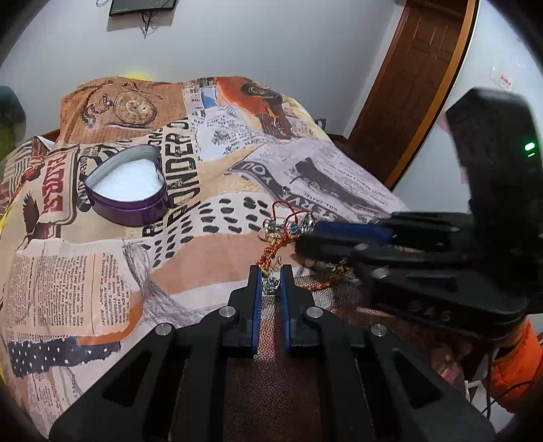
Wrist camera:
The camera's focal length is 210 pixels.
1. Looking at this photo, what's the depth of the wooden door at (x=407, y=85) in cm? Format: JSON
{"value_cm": 131}
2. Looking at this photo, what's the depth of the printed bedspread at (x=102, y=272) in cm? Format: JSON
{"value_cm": 13}
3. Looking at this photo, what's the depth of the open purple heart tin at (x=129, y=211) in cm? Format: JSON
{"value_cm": 16}
